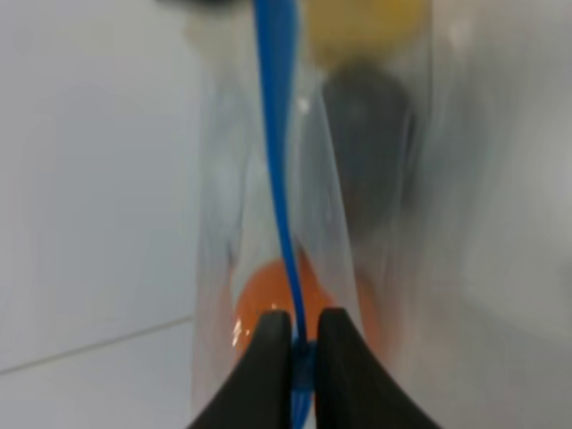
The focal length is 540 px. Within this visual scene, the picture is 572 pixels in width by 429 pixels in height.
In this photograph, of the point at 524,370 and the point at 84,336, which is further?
the point at 84,336

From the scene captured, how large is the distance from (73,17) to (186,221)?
17.0cm

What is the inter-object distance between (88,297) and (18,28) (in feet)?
0.723

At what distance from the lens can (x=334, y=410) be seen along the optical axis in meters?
0.095

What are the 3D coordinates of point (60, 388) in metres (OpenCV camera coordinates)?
(-0.213, 0.158, 0.507)

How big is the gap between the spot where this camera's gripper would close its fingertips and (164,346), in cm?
42.3

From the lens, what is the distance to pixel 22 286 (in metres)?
0.458

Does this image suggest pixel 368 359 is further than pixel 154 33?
No

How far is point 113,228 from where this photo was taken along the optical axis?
0.445 meters

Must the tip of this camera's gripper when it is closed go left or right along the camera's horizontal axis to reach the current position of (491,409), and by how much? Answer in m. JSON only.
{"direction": "right", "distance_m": 0.102}

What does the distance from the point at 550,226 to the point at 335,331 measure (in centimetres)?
18.8

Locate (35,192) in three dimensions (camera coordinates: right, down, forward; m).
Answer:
(-0.200, -0.020, 0.428)

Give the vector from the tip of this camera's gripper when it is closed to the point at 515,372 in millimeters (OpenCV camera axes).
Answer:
(111, 48, 155)

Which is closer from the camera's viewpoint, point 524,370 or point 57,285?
point 524,370

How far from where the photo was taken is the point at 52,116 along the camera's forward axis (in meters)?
0.407

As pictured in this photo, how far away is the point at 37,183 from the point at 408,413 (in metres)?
0.410

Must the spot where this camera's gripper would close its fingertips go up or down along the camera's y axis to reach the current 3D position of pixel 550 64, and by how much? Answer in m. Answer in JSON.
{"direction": "up", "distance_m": 0.098}

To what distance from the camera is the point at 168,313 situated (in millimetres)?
485

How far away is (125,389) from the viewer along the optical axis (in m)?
0.523

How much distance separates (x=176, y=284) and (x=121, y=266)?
4.9 cm

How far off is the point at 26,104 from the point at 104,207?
0.095m

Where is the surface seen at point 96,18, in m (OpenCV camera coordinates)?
(-0.135, -0.140, 0.383)

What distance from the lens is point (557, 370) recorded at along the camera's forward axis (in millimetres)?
270

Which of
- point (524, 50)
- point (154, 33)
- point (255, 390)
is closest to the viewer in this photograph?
point (255, 390)

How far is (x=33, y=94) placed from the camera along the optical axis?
40.3 centimetres

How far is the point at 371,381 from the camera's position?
90mm

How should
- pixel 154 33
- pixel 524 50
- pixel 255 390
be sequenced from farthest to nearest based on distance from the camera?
pixel 154 33 → pixel 524 50 → pixel 255 390
